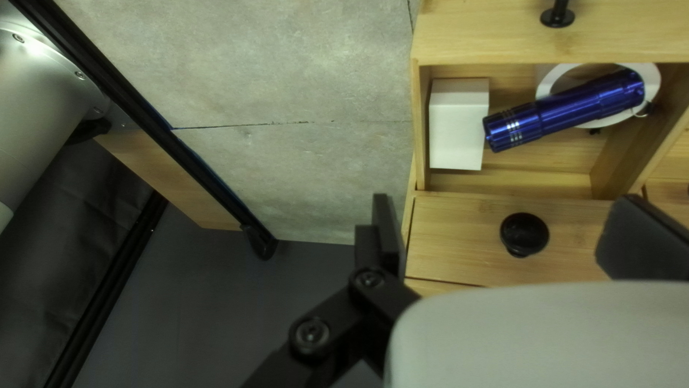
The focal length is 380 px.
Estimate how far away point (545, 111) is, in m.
0.233
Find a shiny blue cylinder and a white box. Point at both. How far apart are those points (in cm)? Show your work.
Shiny blue cylinder: pixel (608, 95), depth ≈ 22.4 cm
White box: pixel (458, 104), depth ≈ 26.7 cm
Difference in the image plane ≈ 7.5 cm
Depth difference = 26.7 − 22.4 = 4.3 cm
Distance = √(difference in the image plane² + depth difference²) = √(7.5² + 4.3²) = 8.6 cm
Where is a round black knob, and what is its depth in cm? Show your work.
Pixel: (525, 235)
Opposite edges: (502, 241), (546, 225)
Apparent size = √((546 − 502)² + (241 − 225)²) = 47 px
Real size ≈ 3.1 cm
Depth = focal length × real size ÷ apparent size = 380 × 3.1 ÷ 47 = 25.1 cm
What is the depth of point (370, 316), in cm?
10.2
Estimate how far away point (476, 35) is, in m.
0.226
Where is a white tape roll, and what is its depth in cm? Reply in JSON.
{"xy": [549, 72], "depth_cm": 23.4}
